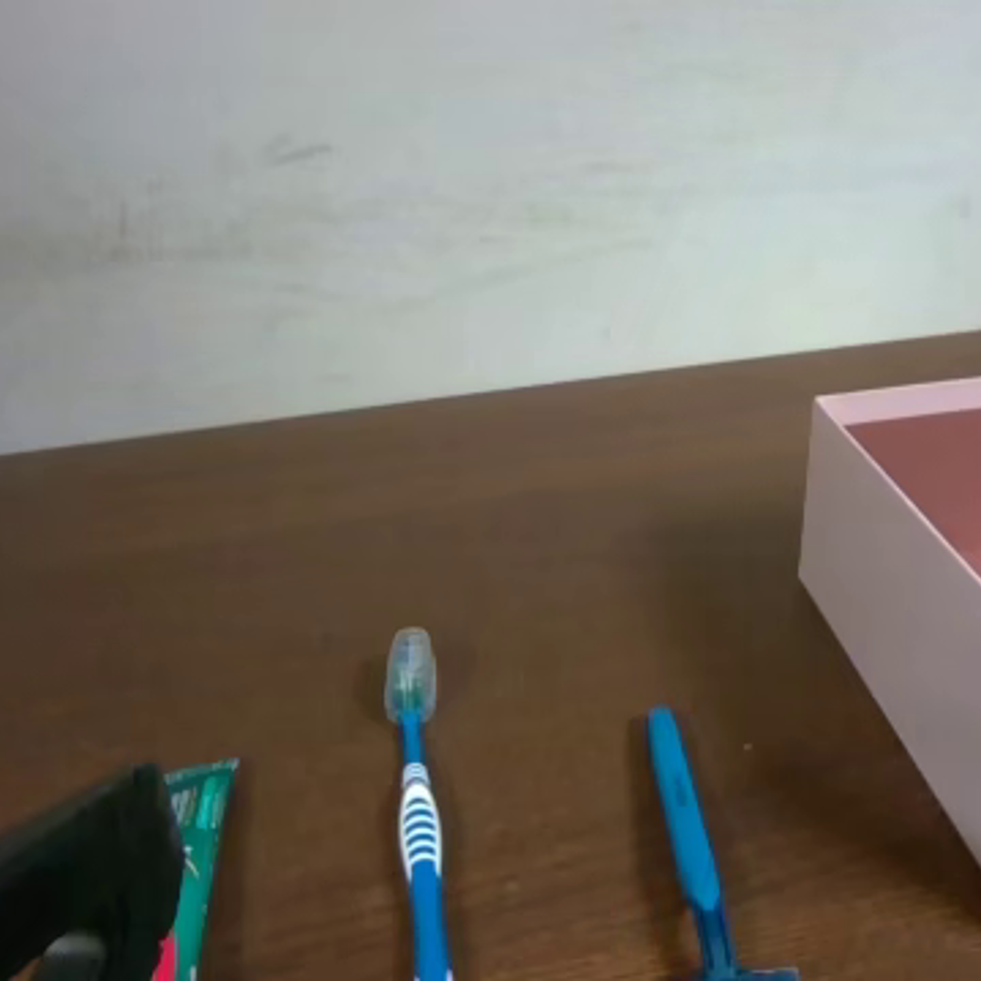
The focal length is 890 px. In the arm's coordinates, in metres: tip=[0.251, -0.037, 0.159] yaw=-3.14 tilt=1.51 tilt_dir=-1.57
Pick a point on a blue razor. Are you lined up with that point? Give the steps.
Blue razor: at (693, 848)
Going straight down, the gripper lands: below the image
Error right in the image ≈ 0.019 m
Error up in the image ≈ 0.123 m
Image right, in the arm's axes = (cos(yaw), sin(yaw)) = (cos(-3.14), sin(-3.14)) = (-1.000, -0.002)
Image up, in the arm's axes = (-sin(yaw), cos(yaw)) = (0.002, -1.000)
Move = error right × image right + error up × image up = 0.019 × (-1.000, -0.002) + 0.123 × (0.002, -1.000) = (-0.019, -0.123) m
New position = tip + move = (0.251, -0.037) + (-0.019, -0.123) = (0.232, -0.160) m
Length of the move = √((-0.019)² + (-0.123)²) = 0.124 m
Lined up (within 0.02 m)? 0.124 ≥ 0.02, so no
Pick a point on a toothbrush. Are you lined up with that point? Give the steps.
Toothbrush: at (412, 658)
Going straight down, the gripper lands: below the image
Error right in the image ≈ -0.087 m
Error up in the image ≈ 0.208 m
Image right, in the arm's axes = (cos(yaw), sin(yaw)) = (cos(-3.14), sin(-3.14)) = (-1.000, -0.002)
Image up, in the arm's axes = (-sin(yaw), cos(yaw)) = (0.002, -1.000)
Move = error right × image right + error up × image up = -0.087 × (-1.000, -0.002) + 0.208 × (0.002, -1.000) = (0.087, -0.208) m
New position = tip + move = (0.251, -0.037) + (0.087, -0.208) = (0.338, -0.245) m
Length of the move = √(0.087² + (-0.208)²) = 0.225 m
Lined up (within 0.02 m)? 0.225 ≥ 0.02, so no
